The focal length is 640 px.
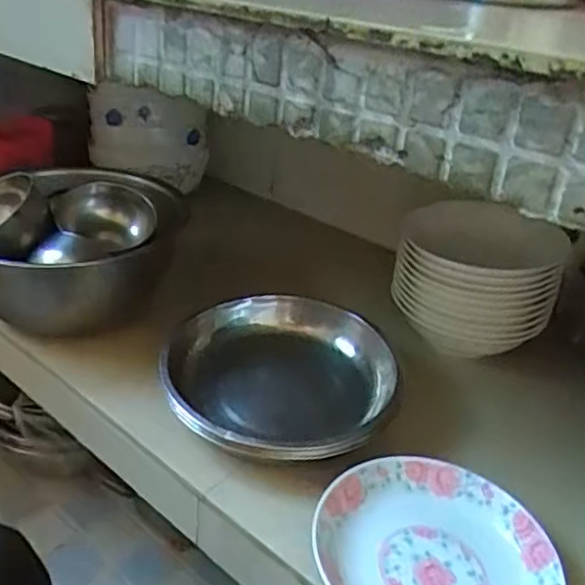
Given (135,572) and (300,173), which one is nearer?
(135,572)

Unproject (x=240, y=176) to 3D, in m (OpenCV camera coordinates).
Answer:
(-0.098, -0.220, 1.199)

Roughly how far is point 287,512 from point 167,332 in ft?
0.928

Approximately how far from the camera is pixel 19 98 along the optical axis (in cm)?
101.2

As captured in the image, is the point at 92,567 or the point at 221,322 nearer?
the point at 221,322

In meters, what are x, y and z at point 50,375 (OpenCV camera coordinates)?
(-0.257, 0.088, 0.676)

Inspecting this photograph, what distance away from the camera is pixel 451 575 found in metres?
0.488

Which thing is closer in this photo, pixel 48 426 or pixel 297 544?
pixel 297 544

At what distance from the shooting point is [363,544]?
1.648 ft

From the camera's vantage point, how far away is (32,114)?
1031 millimetres

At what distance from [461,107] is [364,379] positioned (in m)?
0.392

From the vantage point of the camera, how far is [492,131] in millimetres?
299

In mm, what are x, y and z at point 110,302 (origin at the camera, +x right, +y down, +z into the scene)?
(-205, 11, 716)

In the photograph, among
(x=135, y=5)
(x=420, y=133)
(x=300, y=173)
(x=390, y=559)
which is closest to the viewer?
(x=420, y=133)

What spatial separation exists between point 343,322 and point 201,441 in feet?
0.667

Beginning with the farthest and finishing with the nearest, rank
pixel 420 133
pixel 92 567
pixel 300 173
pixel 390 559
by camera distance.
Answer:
pixel 300 173, pixel 92 567, pixel 390 559, pixel 420 133

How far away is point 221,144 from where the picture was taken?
3.586 feet

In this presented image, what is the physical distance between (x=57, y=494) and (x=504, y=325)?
707 mm

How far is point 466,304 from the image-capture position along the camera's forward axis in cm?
69.8

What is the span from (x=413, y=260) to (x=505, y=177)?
1.288 feet

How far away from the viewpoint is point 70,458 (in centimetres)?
99.7

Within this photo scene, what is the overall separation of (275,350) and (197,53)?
377 millimetres

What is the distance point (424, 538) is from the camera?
0.515 metres
